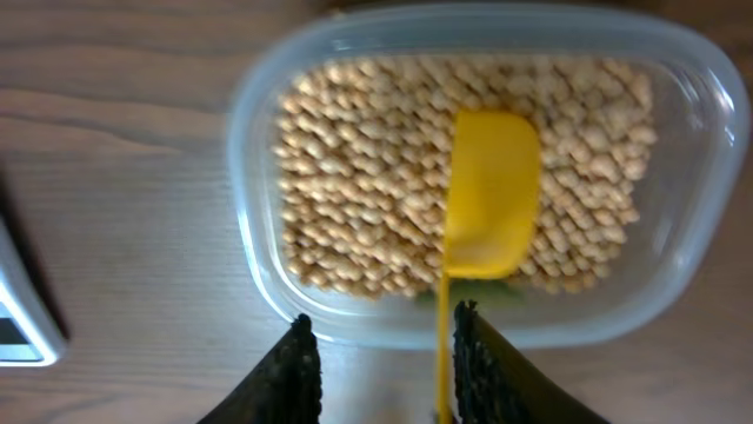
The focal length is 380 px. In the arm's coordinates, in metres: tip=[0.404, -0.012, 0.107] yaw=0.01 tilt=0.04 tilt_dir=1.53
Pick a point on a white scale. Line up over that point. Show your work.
White scale: pixel (32, 342)
Spot straight below the gripper: (373, 243)
Offset right in the image ≈ -0.206 m
Offset up in the image ≈ -0.092 m
Image right, in the arm's axes = (cos(yaw), sin(yaw)) = (cos(0.01), sin(0.01)) = (1.000, 0.010)
Image up, in the arm's axes = (-sin(yaw), cos(yaw)) = (-0.010, 1.000)
Move = offset right × image right + offset up × image up = -0.206 × (1.000, 0.010) + (-0.092) × (-0.010, 1.000) = (-0.205, -0.094) m
Target = tip + move = (0.404, -0.012) + (-0.205, -0.094) = (0.199, -0.106) m
Distance to move = √((-0.205)² + (-0.094)²) = 0.226 m
Lined up to begin with (within 0.02 m)? 0.226 ≥ 0.02, so no
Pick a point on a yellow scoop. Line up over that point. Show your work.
Yellow scoop: pixel (492, 198)
Spot straight below the gripper: (373, 243)
Offset right in the image ≈ 0.040 m
Offset up in the image ≈ 0.023 m
Image right, in the arm's axes = (cos(yaw), sin(yaw)) = (cos(0.01), sin(0.01)) = (1.000, 0.010)
Image up, in the arm's axes = (-sin(yaw), cos(yaw)) = (-0.010, 1.000)
Move = offset right × image right + offset up × image up = 0.040 × (1.000, 0.010) + 0.023 × (-0.010, 1.000) = (0.040, 0.023) m
Target = tip + move = (0.404, -0.012) + (0.040, 0.023) = (0.444, 0.011) m
Distance to move = √(0.040² + 0.023²) = 0.046 m
Lined up to begin with (within 0.02 m)? 0.046 ≥ 0.02, so no
